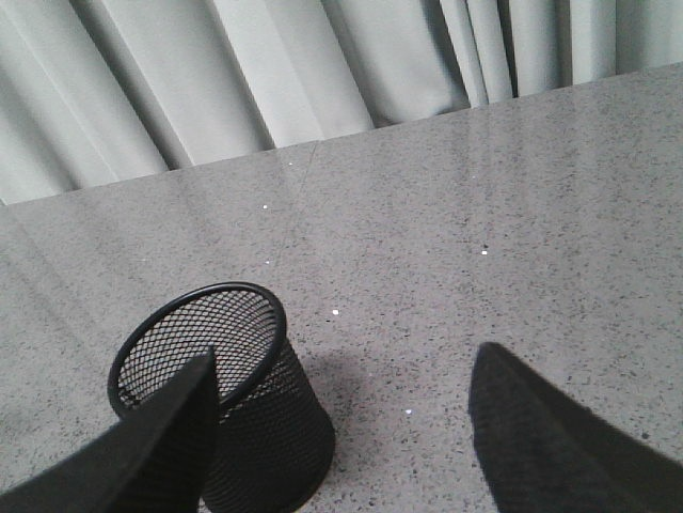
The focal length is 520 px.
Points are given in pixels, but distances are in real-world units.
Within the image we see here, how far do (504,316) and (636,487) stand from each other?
0.292 meters

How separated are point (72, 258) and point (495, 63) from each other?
0.518m

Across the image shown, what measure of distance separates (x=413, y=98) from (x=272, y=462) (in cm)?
51.1

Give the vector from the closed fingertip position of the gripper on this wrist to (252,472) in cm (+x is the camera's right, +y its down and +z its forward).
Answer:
(-4.6, 7.9, 14.0)

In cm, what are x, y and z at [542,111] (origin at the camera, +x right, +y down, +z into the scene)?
(20.5, -13.9, 54.9)

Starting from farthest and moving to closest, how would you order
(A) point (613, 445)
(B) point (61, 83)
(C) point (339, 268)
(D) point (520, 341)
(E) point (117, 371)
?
(B) point (61, 83), (C) point (339, 268), (D) point (520, 341), (E) point (117, 371), (A) point (613, 445)

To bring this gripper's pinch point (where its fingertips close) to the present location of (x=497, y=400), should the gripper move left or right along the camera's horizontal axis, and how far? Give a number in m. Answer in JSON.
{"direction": "right", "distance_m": 0.027}

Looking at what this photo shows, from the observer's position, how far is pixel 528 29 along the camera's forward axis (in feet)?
1.874

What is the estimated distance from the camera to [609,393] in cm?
28.3

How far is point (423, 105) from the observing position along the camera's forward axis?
666 mm

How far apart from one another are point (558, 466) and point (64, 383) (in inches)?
17.00

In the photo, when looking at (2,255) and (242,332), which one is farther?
(2,255)

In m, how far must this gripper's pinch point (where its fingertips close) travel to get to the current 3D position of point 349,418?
0.213

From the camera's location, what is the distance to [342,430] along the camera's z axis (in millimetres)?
313

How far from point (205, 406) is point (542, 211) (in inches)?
14.73

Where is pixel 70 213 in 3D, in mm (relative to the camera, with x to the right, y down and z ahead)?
(-356, -42, 683)

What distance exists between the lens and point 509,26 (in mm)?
582

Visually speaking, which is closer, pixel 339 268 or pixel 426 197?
pixel 339 268

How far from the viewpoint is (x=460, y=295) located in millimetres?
373

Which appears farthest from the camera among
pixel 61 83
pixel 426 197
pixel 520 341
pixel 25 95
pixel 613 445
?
pixel 25 95

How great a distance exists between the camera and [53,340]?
46.6cm

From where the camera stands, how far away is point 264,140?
27.39 inches

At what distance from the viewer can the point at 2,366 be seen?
45.6 centimetres

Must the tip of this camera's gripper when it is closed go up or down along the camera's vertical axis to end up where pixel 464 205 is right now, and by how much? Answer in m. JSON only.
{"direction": "up", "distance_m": 0.066}

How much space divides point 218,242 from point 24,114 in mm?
385

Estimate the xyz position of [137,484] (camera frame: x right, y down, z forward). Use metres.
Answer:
(-0.028, 0.032, 0.071)

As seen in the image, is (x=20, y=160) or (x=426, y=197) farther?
(x=20, y=160)
